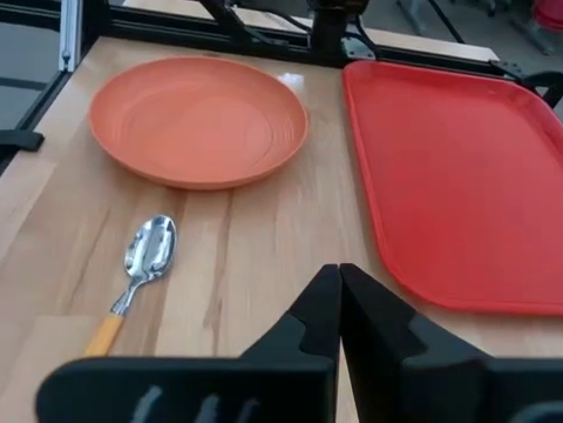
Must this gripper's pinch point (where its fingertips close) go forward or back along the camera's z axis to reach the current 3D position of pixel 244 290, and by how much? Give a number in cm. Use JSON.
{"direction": "forward", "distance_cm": 22.0}

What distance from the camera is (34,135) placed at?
0.41 meters

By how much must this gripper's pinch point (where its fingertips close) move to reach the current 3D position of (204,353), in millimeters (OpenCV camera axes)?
(-74, 88, 181)

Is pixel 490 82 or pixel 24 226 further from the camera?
pixel 490 82

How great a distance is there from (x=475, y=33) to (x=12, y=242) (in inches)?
148.44

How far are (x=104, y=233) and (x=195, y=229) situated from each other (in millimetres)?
79

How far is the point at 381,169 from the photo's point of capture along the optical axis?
45.5 cm

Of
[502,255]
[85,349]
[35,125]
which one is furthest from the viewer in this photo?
[35,125]

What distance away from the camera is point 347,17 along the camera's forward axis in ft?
1.91

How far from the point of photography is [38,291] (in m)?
0.30

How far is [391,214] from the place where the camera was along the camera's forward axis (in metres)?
0.41

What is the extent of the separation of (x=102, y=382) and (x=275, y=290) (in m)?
0.30

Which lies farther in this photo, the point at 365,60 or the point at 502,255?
the point at 365,60

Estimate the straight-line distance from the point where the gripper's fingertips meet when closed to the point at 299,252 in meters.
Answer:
0.26

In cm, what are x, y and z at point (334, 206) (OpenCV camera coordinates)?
(5.8, -0.6, 40.9)

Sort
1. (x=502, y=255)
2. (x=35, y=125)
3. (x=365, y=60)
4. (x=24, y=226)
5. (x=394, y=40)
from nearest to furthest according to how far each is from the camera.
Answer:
(x=24, y=226)
(x=502, y=255)
(x=35, y=125)
(x=365, y=60)
(x=394, y=40)

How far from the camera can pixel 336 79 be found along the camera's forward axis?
594 millimetres

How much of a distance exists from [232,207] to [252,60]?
31.1 centimetres

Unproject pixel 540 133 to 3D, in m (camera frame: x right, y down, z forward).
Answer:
(0.403, -0.122, 0.569)

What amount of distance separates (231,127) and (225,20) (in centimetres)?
21.8

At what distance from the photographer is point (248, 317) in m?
0.31

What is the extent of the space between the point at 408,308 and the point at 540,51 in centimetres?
402.1

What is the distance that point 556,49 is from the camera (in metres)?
3.22

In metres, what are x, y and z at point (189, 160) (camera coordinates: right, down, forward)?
(-0.100, -0.056, 0.420)

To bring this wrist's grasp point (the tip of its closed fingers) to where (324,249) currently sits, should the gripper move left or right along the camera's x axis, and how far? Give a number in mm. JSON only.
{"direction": "right", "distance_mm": 26}

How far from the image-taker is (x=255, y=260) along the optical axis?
35.0 cm

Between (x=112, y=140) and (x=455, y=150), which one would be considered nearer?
(x=112, y=140)
